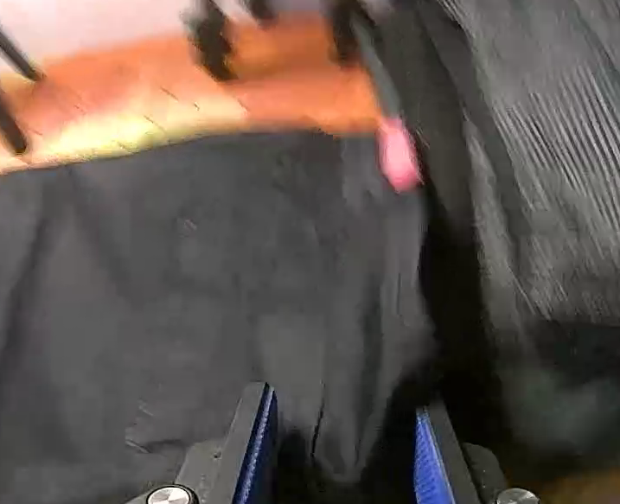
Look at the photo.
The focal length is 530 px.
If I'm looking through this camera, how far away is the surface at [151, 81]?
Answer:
~0.35 m.
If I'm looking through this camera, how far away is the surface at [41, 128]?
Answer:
~0.34 m.
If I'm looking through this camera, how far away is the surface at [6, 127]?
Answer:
~0.31 m.
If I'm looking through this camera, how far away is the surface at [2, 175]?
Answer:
~0.29 m.
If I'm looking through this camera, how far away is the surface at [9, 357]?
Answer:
~0.21 m.
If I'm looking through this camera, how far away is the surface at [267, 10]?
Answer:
~0.38 m.
